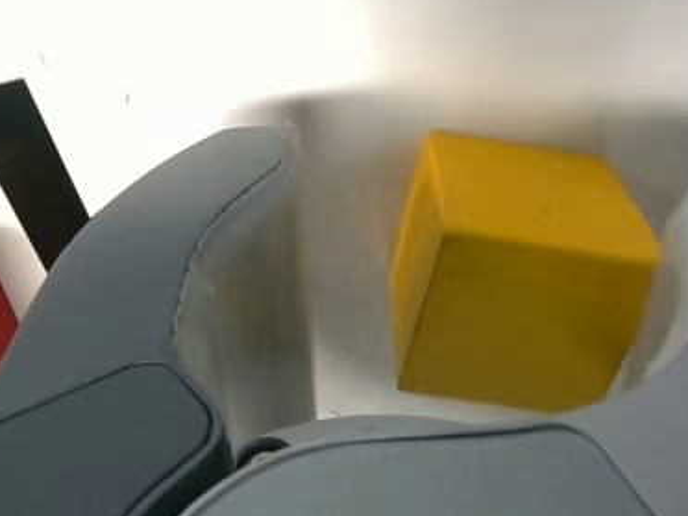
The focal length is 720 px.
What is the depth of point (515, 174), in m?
0.142
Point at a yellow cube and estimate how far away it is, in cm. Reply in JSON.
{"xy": [520, 282], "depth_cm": 12.2}
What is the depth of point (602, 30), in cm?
14.4
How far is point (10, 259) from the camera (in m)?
0.185
